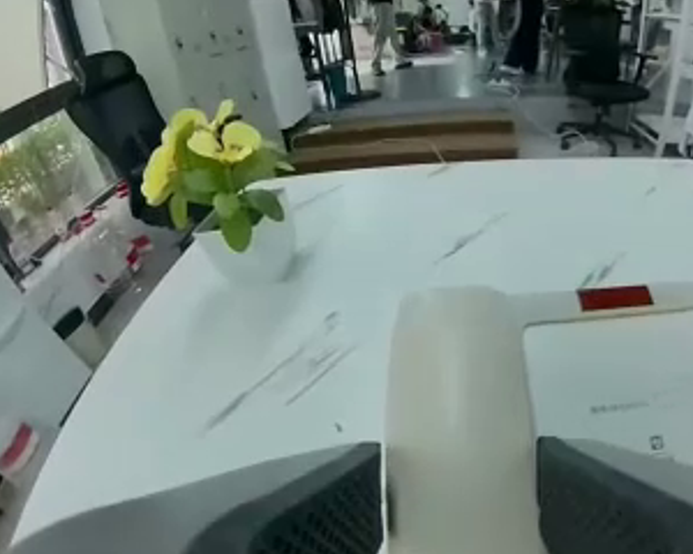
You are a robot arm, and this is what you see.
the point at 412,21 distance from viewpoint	16.0 ft
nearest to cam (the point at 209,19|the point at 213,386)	the point at 213,386
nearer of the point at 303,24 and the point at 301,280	the point at 301,280
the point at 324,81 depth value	11.2 ft
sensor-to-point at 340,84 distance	11.2 ft
